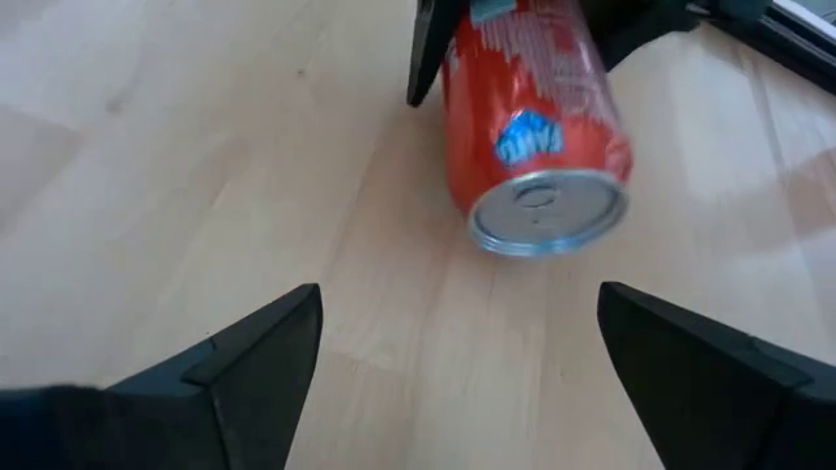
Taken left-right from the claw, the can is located 27 mm to the right.
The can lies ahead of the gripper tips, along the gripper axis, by 37 mm.
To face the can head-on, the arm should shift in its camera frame up.
